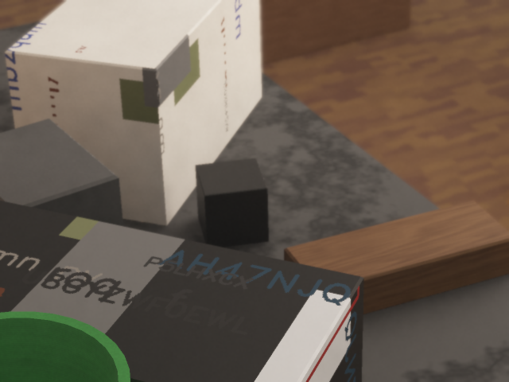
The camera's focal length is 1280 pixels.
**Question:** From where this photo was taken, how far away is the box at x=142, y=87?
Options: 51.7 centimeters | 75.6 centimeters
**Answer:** 51.7 centimeters

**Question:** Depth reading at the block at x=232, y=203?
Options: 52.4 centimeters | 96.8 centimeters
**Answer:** 52.4 centimeters

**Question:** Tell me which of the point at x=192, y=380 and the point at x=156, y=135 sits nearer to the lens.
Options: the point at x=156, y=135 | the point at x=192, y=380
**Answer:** the point at x=192, y=380

